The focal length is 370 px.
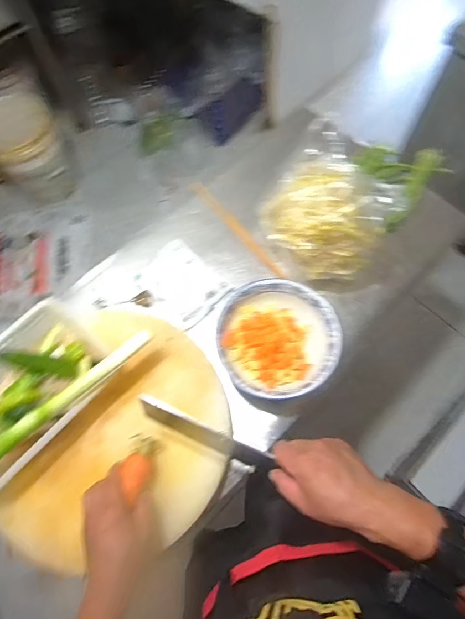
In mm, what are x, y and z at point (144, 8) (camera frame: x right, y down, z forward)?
(-420, -1446, 1775)

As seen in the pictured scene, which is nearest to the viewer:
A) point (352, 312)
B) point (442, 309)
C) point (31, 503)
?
point (31, 503)

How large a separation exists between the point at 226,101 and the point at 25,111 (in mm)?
902

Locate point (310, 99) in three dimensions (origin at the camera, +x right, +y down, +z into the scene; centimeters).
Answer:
(46.4, -124.3, 218.0)

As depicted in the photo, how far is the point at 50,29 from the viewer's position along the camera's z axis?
1657 mm

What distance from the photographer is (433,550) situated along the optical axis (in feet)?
1.113

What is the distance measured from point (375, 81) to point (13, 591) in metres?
2.936

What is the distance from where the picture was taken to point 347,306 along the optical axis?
2.415 feet

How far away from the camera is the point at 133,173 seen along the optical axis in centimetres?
195.1

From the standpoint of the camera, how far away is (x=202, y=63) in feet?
6.534

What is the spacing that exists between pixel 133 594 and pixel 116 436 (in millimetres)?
229

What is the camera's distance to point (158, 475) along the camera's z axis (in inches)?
22.33

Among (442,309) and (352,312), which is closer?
(352,312)

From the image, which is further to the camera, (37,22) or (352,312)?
(37,22)

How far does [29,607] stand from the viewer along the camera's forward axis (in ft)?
4.289

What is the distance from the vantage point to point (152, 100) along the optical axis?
6.346 ft

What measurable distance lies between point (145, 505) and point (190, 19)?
2.180m

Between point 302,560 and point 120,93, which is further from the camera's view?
point 120,93

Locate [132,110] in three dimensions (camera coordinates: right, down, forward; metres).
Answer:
(-0.523, -1.036, 1.925)

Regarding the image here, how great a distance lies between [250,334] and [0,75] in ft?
6.302

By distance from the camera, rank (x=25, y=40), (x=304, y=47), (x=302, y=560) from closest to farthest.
(x=302, y=560) < (x=25, y=40) < (x=304, y=47)

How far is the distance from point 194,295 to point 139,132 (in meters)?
1.563

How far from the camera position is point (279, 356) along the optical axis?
0.624 meters
